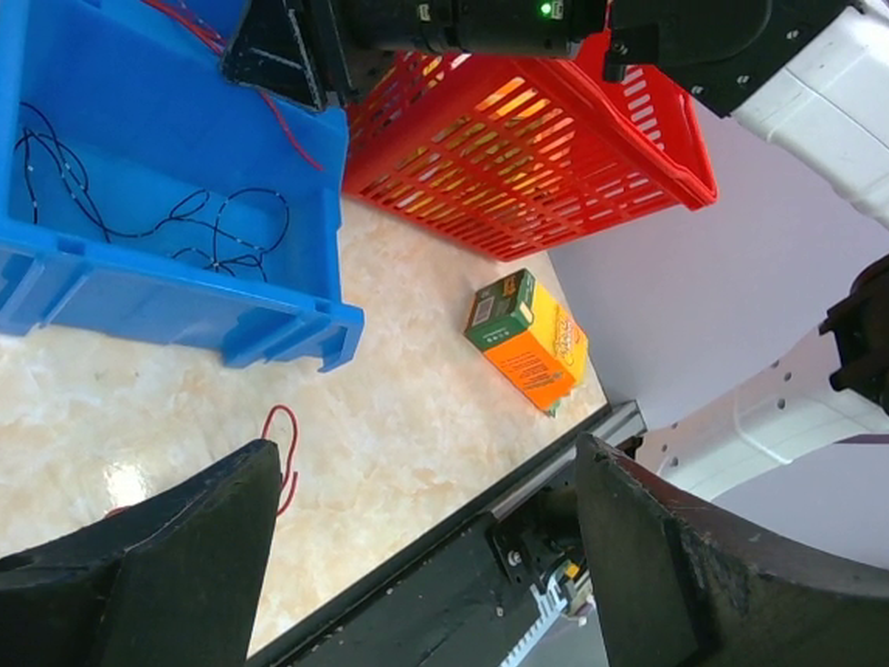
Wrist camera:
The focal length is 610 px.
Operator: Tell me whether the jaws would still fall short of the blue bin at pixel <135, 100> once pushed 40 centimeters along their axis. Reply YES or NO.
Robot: NO
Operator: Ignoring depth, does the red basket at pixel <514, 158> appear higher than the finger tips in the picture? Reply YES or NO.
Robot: YES.
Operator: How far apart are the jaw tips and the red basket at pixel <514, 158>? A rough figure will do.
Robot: About 0.42 meters straight-line.
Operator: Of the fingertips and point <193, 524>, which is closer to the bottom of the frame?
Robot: Point <193, 524> is nearer the bottom of the frame than the fingertips.
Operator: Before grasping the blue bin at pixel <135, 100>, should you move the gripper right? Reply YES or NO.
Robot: NO
